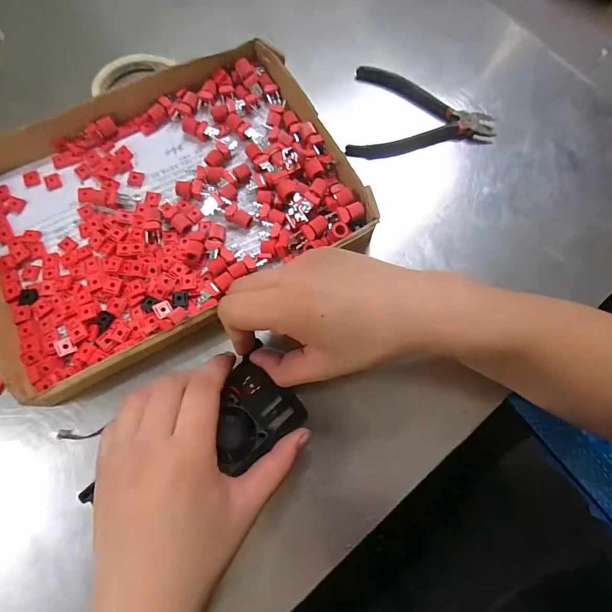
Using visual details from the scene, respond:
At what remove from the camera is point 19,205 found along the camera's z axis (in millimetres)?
344

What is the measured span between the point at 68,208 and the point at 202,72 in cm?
18.1

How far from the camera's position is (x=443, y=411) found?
35.4 cm

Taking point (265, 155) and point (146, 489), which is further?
point (265, 155)

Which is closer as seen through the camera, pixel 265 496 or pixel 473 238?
pixel 265 496

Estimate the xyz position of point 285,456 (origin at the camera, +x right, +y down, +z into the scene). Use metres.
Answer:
(-0.014, 0.102, 0.258)

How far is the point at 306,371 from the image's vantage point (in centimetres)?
25.0

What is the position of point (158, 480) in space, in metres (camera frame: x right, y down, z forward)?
(-0.081, 0.096, 0.209)

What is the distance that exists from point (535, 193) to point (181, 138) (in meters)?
0.348

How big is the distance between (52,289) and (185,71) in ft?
0.775

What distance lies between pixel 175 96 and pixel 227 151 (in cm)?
7.8

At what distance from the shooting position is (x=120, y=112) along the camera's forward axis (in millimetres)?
358

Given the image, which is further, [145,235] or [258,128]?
[258,128]

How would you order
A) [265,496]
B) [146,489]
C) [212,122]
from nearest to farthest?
[146,489]
[265,496]
[212,122]

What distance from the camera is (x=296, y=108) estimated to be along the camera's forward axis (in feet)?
1.209

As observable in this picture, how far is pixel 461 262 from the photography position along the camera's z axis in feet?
1.129

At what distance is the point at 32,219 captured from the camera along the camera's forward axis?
13.45 inches

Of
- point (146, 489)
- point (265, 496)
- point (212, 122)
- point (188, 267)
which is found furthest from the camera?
point (212, 122)

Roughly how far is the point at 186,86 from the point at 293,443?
1.124ft

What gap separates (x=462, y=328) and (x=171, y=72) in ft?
1.138

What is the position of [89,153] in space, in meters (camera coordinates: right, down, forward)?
(-0.203, -0.143, 0.356)

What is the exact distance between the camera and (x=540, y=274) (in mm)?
343

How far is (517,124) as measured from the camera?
0.395 m
